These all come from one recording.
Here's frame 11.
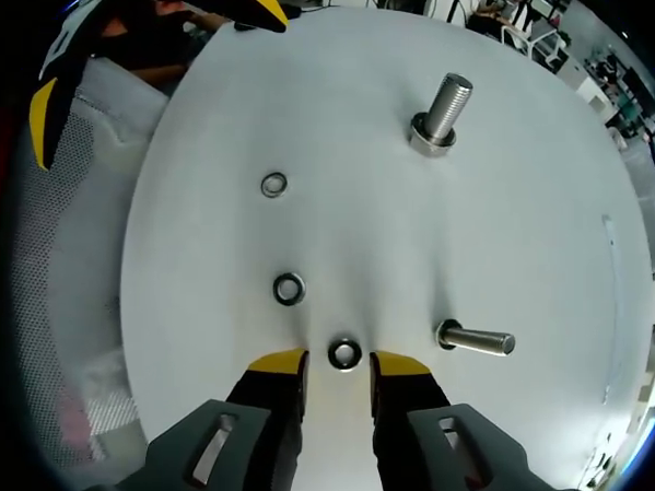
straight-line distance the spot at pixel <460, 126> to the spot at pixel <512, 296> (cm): 15.0
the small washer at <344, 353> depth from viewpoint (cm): 12.0
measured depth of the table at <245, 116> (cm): 16.8
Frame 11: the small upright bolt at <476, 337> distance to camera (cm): 8.3
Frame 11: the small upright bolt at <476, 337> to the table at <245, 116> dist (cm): 22.1
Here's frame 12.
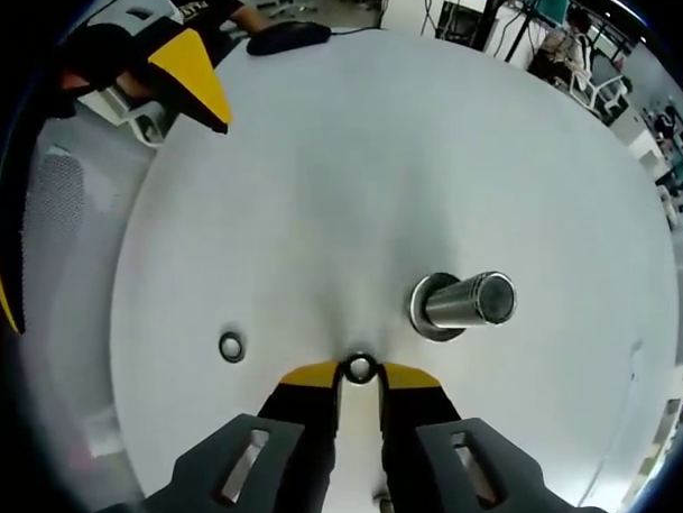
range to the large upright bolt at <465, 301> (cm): 6.9
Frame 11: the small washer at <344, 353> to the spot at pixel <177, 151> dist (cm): 20.7
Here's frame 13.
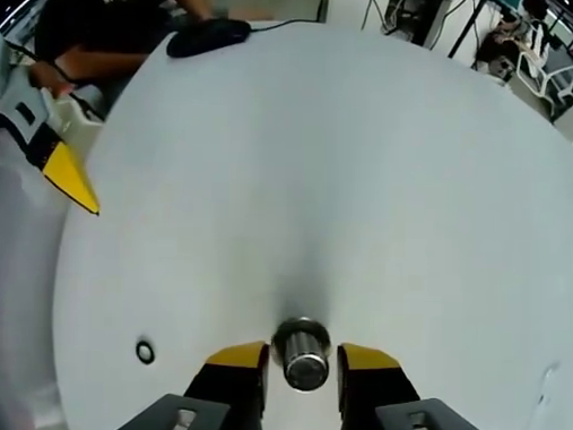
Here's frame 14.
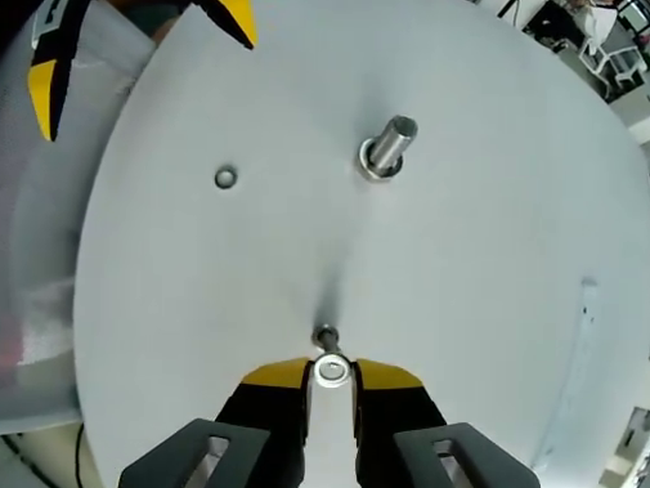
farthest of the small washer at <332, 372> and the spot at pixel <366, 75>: spot at pixel <366, 75>
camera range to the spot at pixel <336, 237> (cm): 20.5
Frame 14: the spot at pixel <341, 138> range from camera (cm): 21.5
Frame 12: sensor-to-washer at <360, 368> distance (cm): 11.7
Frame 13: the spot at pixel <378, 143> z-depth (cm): 18.7
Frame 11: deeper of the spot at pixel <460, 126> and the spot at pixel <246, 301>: spot at pixel <460, 126>
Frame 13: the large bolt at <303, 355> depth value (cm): 8.0
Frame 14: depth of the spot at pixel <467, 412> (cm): 20.1
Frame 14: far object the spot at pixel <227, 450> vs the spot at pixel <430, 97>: spot at pixel <430, 97>
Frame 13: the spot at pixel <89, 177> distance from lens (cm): 19.1
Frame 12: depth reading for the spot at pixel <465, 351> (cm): 11.8
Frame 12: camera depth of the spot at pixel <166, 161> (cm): 17.0
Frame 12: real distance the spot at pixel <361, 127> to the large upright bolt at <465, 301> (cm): 15.0
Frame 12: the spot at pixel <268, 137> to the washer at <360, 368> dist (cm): 17.4
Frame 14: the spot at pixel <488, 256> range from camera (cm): 21.9
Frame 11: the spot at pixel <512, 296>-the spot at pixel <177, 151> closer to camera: spot at pixel <512, 296>
